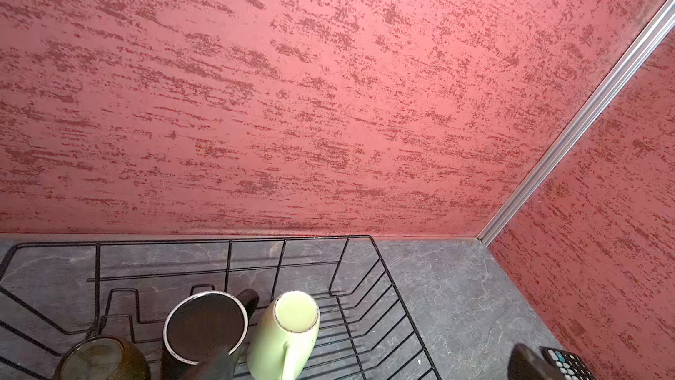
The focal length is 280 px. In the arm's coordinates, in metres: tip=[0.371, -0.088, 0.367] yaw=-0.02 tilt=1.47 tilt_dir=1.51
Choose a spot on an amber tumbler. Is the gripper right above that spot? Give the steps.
Amber tumbler: pixel (99, 377)
Spot straight below the gripper: below the image
Error right in the image ≈ -0.159 m
Error up in the image ≈ 0.075 m
Image right, in the arm's axes = (cos(yaw), sin(yaw)) = (cos(-0.02), sin(-0.02)) = (1.000, -0.020)
Image up, in the arm's axes = (-sin(yaw), cos(yaw)) = (0.020, 1.000)
Move = error right * image right + error up * image up = -0.159 * (1.000, -0.020) + 0.075 * (0.020, 1.000) = (-0.158, 0.078) m
Goal = tip + move = (0.371, -0.088) + (-0.158, 0.078) = (0.213, -0.010) m
Length of the move = sqrt((-0.158)^2 + 0.078^2) = 0.176 m
Lined up (within 0.02 m)? 0.176 >= 0.02, so no
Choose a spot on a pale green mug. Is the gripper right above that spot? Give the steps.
Pale green mug: pixel (283, 343)
Spot straight below the gripper: below the image
Error right in the image ≈ -0.010 m
Error up in the image ≈ 0.135 m
Image right, in the arm's axes = (cos(yaw), sin(yaw)) = (cos(-0.02), sin(-0.02)) = (1.000, -0.020)
Image up, in the arm's axes = (-sin(yaw), cos(yaw)) = (0.020, 1.000)
Move = error right * image right + error up * image up = -0.010 * (1.000, -0.020) + 0.135 * (0.020, 1.000) = (-0.007, 0.135) m
Goal = tip + move = (0.371, -0.088) + (-0.007, 0.135) = (0.364, 0.047) m
Length of the move = sqrt((-0.007)^2 + 0.135^2) = 0.135 m
Lined up (within 0.02 m)? 0.135 >= 0.02, so no
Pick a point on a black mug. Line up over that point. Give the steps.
Black mug: pixel (206, 329)
Spot straight below the gripper: below the image
Error right in the image ≈ -0.093 m
Error up in the image ≈ 0.126 m
Image right, in the arm's axes = (cos(yaw), sin(yaw)) = (cos(-0.02), sin(-0.02)) = (1.000, -0.020)
Image up, in the arm's axes = (-sin(yaw), cos(yaw)) = (0.020, 1.000)
Move = error right * image right + error up * image up = -0.093 * (1.000, -0.020) + 0.126 * (0.020, 1.000) = (-0.090, 0.128) m
Goal = tip + move = (0.371, -0.088) + (-0.090, 0.128) = (0.281, 0.040) m
Length of the move = sqrt((-0.090)^2 + 0.128^2) = 0.156 m
Already lined up (within 0.02 m)? 0.156 >= 0.02, so no
